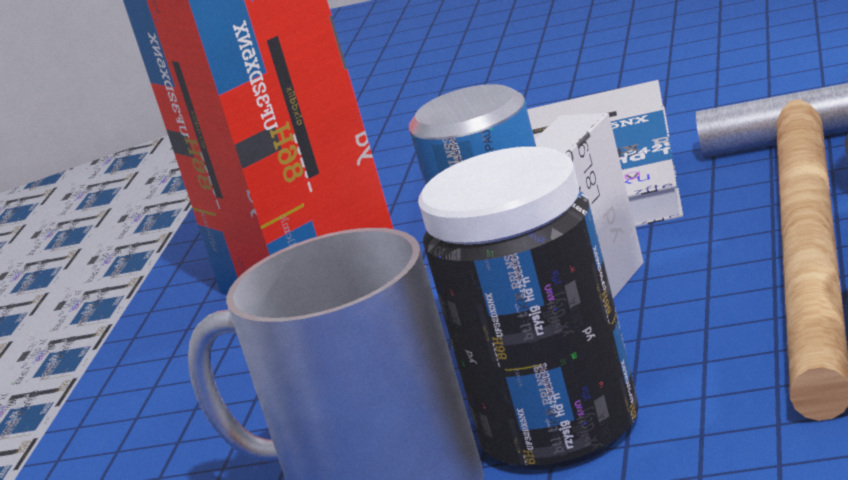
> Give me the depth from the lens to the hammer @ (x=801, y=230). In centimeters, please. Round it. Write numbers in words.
Eighty-eight centimetres
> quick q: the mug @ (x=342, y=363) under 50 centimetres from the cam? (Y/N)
N
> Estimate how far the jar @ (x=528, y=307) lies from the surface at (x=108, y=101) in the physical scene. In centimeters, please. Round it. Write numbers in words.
Three hundred twenty-five centimetres
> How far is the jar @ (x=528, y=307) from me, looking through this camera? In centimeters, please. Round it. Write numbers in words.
Seventy-six centimetres
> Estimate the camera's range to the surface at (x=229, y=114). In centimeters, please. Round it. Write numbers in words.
Ninety-seven centimetres
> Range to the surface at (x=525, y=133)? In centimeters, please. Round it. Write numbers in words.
Eighty-three centimetres
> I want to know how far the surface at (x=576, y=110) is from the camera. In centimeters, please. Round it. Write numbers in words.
One hundred thirteen centimetres
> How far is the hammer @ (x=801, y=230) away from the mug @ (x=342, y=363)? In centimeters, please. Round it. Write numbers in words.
Twenty-six centimetres
